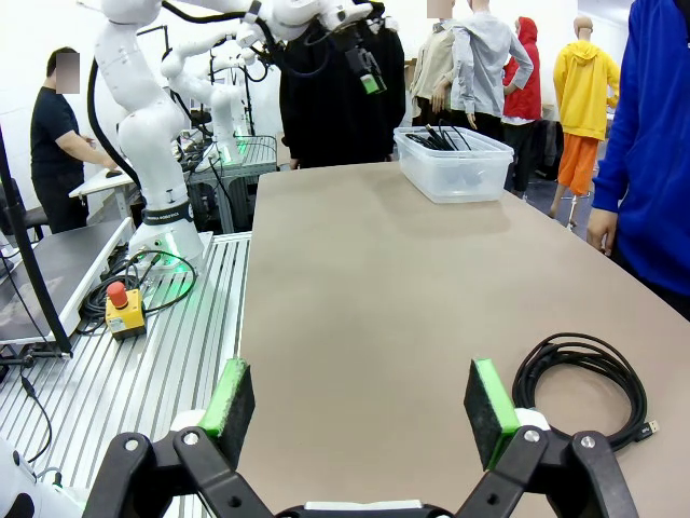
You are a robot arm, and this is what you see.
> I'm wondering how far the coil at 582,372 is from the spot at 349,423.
roughly 25.3 cm
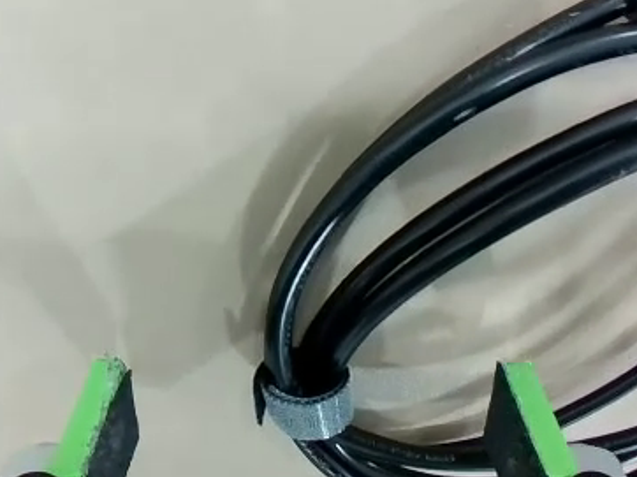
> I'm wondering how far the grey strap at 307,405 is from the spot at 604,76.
roughly 9.4 cm
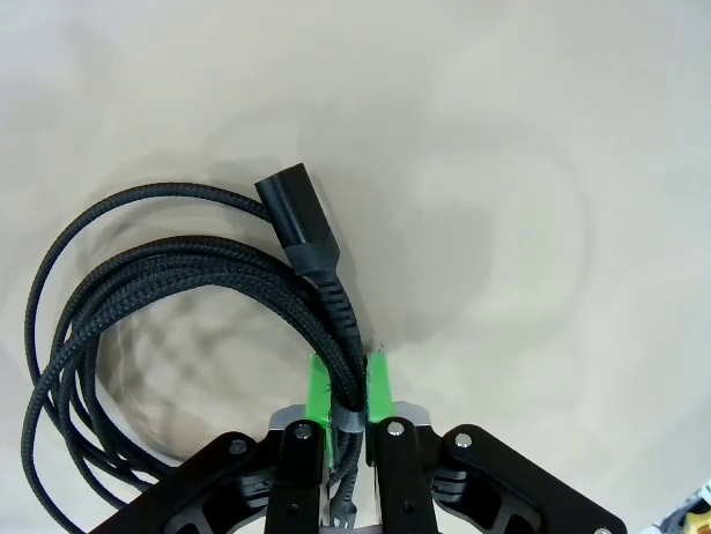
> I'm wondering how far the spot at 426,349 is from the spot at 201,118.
roughly 11.3 cm
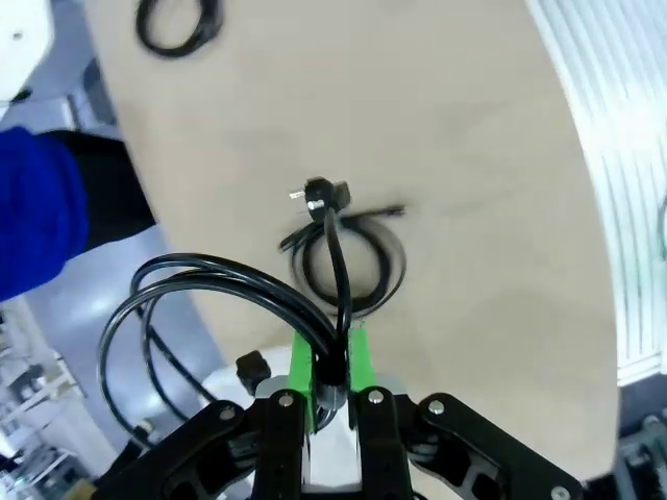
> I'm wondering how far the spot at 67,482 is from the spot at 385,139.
roughly 460.3 cm
